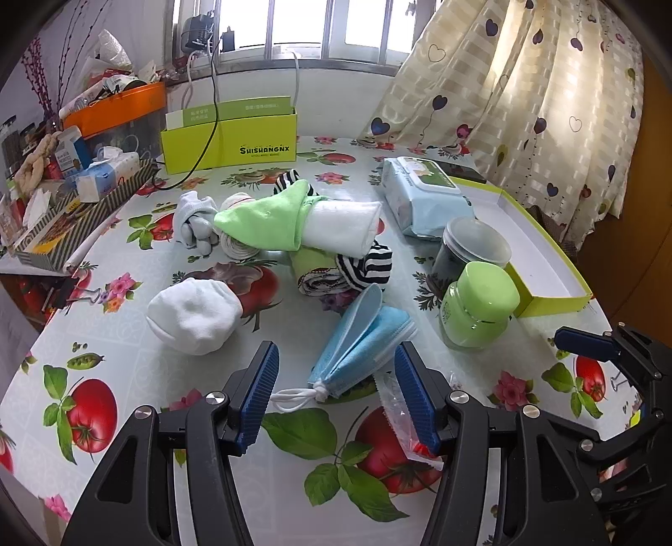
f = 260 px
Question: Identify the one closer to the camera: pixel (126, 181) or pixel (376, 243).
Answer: Pixel (376, 243), it seems.

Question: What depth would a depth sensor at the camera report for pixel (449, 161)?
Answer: It's about 57.5 cm away.

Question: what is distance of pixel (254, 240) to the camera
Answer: 21.1 cm, roughly.

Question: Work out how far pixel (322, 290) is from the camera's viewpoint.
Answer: Maybe 22.2 cm.

